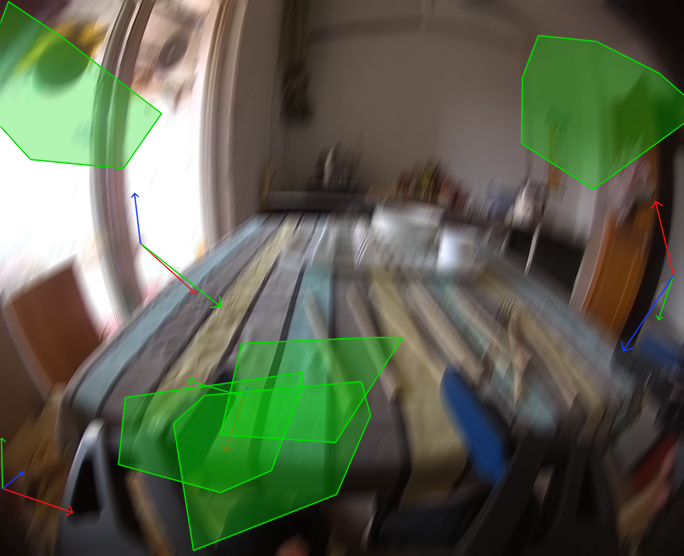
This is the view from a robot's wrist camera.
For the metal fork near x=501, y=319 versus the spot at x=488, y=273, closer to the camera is the metal fork near x=501, y=319.
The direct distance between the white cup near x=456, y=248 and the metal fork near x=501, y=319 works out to 16.9 centimeters.
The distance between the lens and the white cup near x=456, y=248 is 43.2 centimeters.
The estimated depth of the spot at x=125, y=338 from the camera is 23.3 centimeters.
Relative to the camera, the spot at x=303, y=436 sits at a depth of 16.0 centimeters.
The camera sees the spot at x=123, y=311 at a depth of 78.5 centimeters.
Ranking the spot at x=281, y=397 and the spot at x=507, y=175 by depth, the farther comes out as the spot at x=507, y=175.
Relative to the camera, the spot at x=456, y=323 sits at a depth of 30.4 centimeters.
